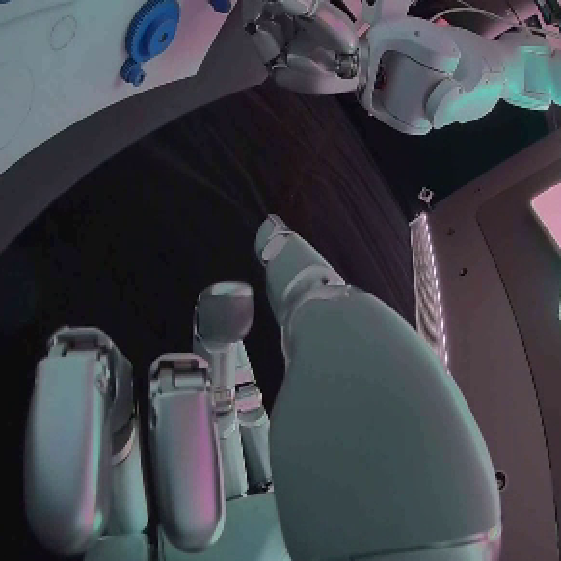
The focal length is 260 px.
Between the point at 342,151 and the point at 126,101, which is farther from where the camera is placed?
the point at 342,151

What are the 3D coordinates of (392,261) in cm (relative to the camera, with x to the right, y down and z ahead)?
(93.5, -15.1, 207.4)

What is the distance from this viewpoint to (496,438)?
1038 millimetres

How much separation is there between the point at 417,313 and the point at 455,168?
1547 millimetres

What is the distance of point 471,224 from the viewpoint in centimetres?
213.7

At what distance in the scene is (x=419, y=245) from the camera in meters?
2.583

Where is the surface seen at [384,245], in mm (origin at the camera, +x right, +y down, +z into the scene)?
(855, -249, 2055)

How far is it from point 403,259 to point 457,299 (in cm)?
63.3

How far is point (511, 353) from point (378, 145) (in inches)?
83.47

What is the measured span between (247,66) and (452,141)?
2.816 m

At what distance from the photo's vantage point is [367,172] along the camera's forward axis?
238.8 centimetres

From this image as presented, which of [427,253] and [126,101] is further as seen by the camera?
[427,253]

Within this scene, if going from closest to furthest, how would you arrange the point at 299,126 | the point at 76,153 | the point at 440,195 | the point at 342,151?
the point at 76,153, the point at 299,126, the point at 342,151, the point at 440,195

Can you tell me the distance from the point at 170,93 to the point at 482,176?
3.250 m

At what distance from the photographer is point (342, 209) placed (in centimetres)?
169.9

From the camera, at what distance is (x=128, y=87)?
0.245 m

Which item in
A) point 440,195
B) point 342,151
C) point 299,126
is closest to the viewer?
point 299,126

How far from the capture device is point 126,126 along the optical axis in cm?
31.2

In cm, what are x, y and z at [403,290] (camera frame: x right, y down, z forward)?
(106.5, 4.1, 210.0)

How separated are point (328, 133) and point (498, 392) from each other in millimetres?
1938

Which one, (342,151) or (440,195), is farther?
(440,195)

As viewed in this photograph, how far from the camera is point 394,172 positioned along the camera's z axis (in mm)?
2716

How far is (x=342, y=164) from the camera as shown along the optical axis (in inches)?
77.82
